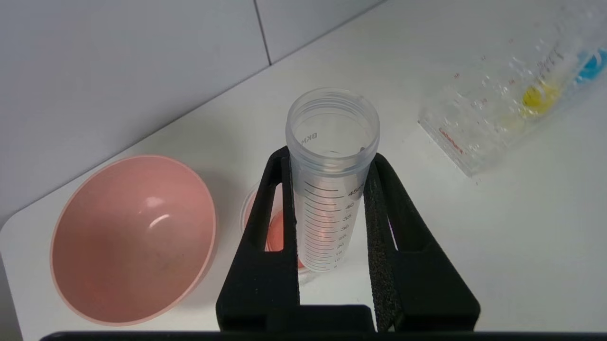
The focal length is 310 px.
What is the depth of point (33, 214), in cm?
36.4
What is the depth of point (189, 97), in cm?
37.5
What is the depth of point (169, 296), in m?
0.29
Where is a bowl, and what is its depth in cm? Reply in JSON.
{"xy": [133, 236], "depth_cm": 33.2}
